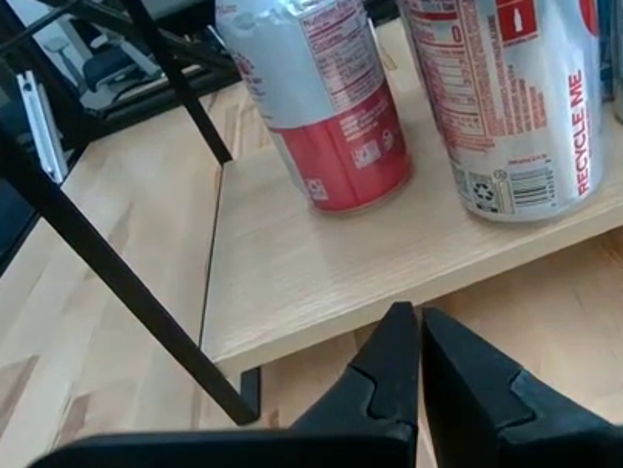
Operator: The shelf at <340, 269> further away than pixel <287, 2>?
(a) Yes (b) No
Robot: (a) Yes
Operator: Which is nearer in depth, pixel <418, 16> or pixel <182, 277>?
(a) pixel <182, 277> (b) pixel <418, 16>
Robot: (b) pixel <418, 16>
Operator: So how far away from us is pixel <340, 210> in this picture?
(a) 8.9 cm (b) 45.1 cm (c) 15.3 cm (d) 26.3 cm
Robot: (d) 26.3 cm
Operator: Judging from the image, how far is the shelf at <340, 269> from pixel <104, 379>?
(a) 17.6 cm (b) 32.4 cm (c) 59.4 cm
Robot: (a) 17.6 cm
